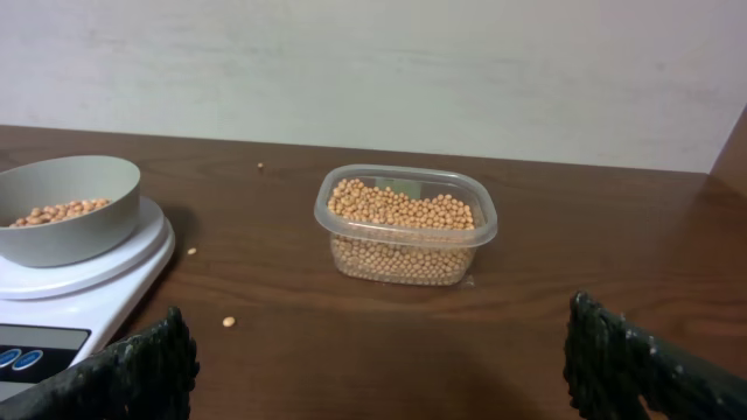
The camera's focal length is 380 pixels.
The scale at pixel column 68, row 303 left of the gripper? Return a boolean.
True

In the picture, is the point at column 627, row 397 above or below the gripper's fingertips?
Below

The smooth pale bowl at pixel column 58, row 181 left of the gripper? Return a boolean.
True

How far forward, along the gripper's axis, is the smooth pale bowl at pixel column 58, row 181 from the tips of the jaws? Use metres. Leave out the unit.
0.244

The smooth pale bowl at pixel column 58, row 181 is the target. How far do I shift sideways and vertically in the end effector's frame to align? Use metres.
0.283 to the left, then 0.047 down

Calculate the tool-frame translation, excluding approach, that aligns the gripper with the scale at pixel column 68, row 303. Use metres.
0.225 to the left, then 0.109 down

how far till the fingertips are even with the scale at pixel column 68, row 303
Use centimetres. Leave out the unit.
15.0

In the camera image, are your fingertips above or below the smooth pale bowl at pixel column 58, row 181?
Below

